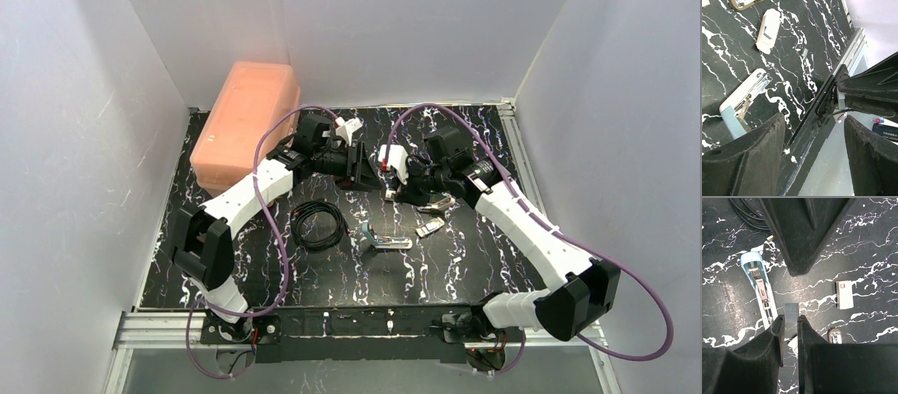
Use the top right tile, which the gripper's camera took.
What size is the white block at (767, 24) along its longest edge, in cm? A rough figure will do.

Somewhere around 8 cm.

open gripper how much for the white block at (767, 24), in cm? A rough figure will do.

It measures about 3 cm.

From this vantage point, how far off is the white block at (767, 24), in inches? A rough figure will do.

It's roughly 14 in from the lens.

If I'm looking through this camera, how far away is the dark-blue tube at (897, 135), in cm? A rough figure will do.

Estimated at 83 cm.

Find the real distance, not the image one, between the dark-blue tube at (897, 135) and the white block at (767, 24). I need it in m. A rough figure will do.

The distance is about 0.73 m.

